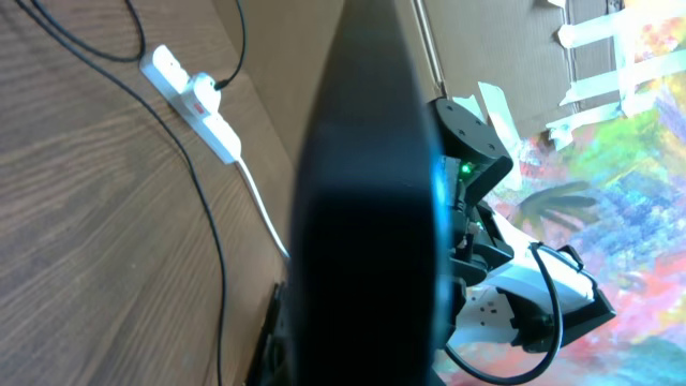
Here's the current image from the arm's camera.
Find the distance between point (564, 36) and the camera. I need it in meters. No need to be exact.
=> around 0.81 meters
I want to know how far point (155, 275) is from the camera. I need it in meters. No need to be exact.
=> around 0.38 meters
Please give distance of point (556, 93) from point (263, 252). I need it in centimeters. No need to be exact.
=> around 80 centimeters
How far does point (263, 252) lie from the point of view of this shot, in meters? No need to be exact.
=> around 0.63 meters
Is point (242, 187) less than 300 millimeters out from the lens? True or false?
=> false
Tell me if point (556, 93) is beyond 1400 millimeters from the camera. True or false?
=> false
